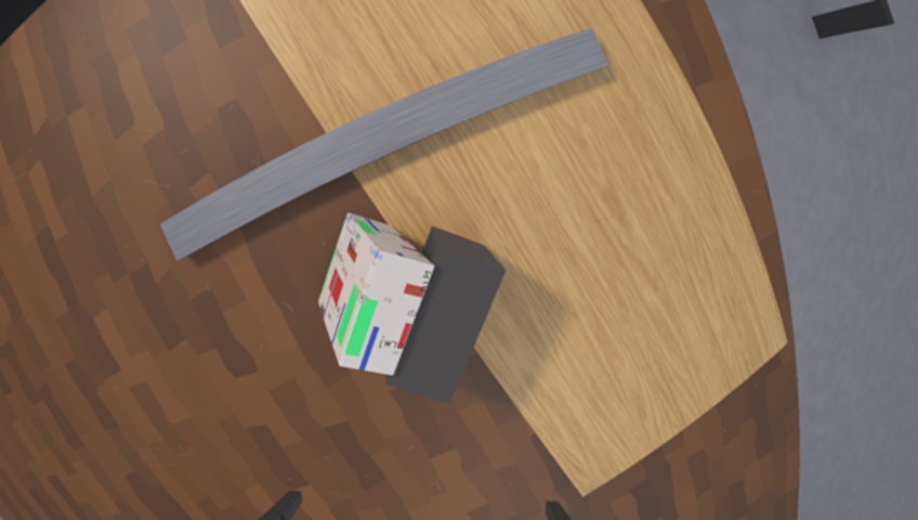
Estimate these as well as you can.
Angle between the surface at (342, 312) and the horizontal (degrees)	71
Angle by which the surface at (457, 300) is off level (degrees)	0
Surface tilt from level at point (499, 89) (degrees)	0
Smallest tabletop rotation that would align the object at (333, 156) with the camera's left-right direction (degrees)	23
